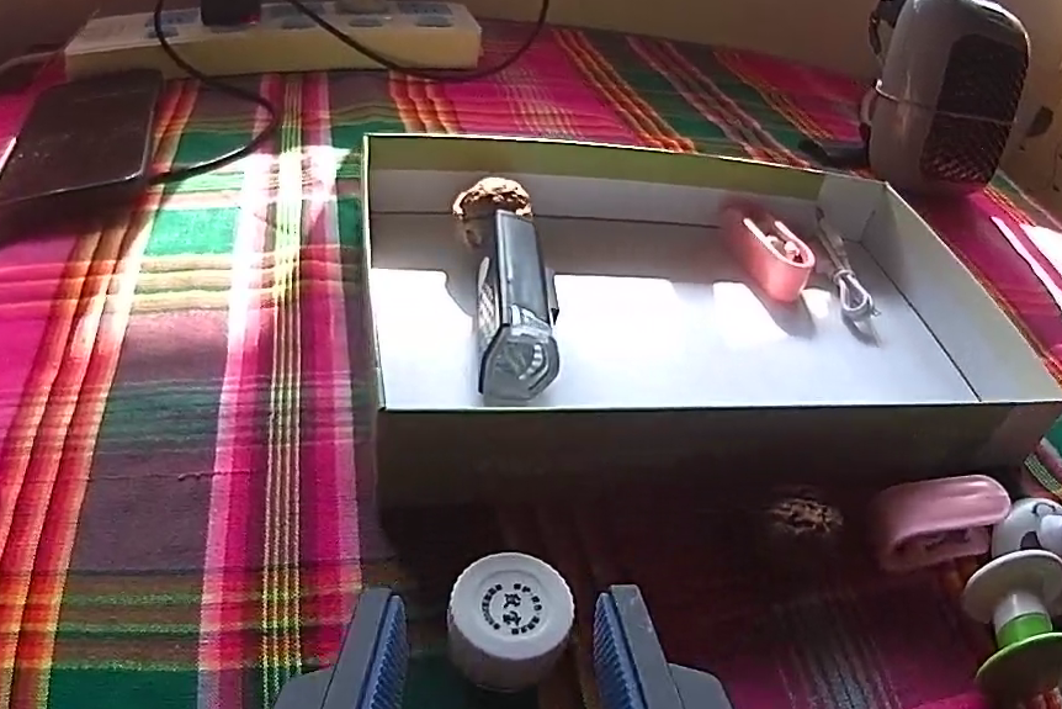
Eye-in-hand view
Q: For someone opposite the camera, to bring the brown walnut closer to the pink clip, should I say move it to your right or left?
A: Left
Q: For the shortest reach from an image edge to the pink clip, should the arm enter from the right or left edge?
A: Right
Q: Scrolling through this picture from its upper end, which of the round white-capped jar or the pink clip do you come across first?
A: The pink clip
